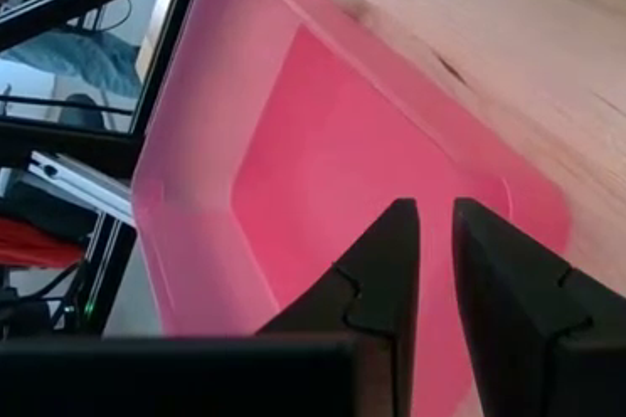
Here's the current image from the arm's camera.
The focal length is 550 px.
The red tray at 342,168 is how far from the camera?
It's about 30.3 cm away.
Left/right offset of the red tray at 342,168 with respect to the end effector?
Maybe 3.6 cm left.
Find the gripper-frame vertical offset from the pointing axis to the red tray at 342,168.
Move 7.2 cm down.
